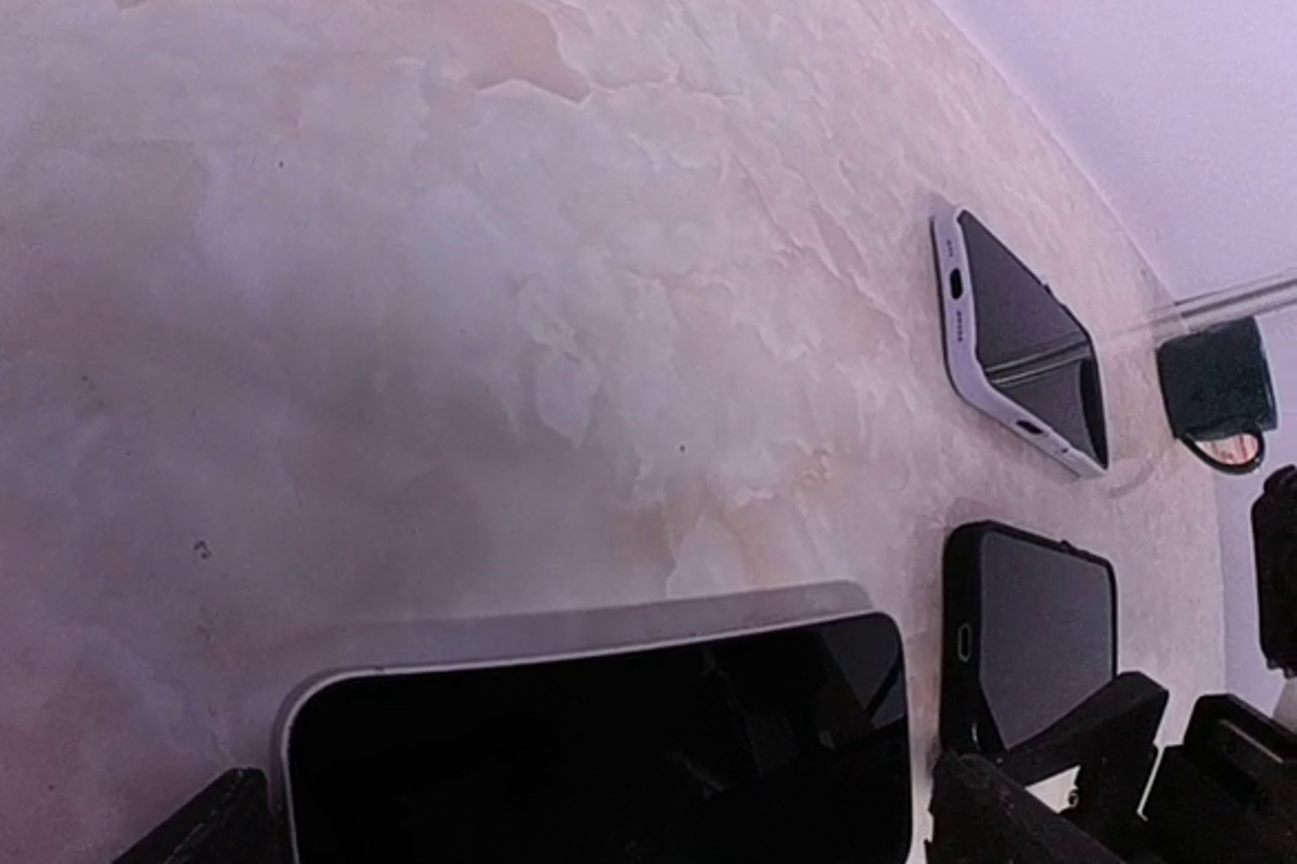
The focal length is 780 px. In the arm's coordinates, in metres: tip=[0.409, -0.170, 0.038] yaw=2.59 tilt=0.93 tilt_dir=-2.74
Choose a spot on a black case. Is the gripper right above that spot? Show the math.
Black case: at (966, 717)
Where the gripper would land: (506, 788)
Error right in the image ~ 0.149 m
Error up in the image ~ -0.007 m (measured parallel to the ground, though from here the point appears above the landing spot)
Image right, in the arm's axes = (cos(yaw), sin(yaw)) = (cos(2.59), sin(2.59)) = (-0.852, 0.524)
Image up, in the arm's axes = (-sin(yaw), cos(yaw)) = (-0.524, -0.852)
Move = error right * image right + error up * image up = 0.149 * (-0.852, 0.524) + (-0.007) * (-0.524, -0.852) = (-0.123, 0.084) m
Goal = tip + move = (0.409, -0.170) + (-0.123, 0.084) = (0.286, -0.086) m
Length of the move = sqrt((-0.123)**2 + 0.084**2) = 0.149 m
Lined up (within 0.02 m)? 0.149 >= 0.02, so no
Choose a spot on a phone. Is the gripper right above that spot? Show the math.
Phone: at (1028, 599)
Where the gripper would land: (506, 788)
Error right in the image ~ 0.194 m
Error up in the image ~ 0.025 m
Image right, in the arm's axes = (cos(yaw), sin(yaw)) = (cos(2.59), sin(2.59)) = (-0.852, 0.524)
Image up, in the arm's axes = (-sin(yaw), cos(yaw)) = (-0.524, -0.852)
Move = error right * image right + error up * image up = 0.194 * (-0.852, 0.524) + 0.025 * (-0.524, -0.852) = (-0.178, 0.080) m
Goal = tip + move = (0.409, -0.170) + (-0.178, 0.080) = (0.231, -0.090) m
Length of the move = sqrt((-0.178)**2 + 0.080**2) = 0.195 m
Lined up (within 0.02 m)? 0.195 >= 0.02, so no
